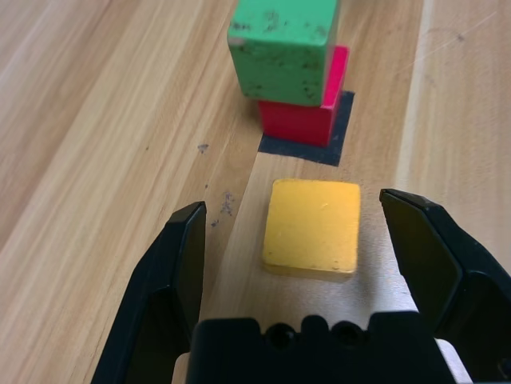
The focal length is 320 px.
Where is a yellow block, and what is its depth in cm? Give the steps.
Position in the image: (311, 238)
Opposite edges: (265, 226), (358, 232)
Span in the image = sqrt((358 - 265)^2 + (232 - 226)^2) = 93 px
Physical span ≈ 3.8 cm
Depth = focal length * physical span / span in the image = 320 * 3.8 / 93 = 13.1 cm
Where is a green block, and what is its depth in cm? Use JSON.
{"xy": [281, 40], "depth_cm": 12.0}
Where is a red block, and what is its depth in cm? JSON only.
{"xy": [288, 122], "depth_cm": 17.3}
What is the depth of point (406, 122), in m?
0.186
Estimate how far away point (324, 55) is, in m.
0.121
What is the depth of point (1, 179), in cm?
21.1
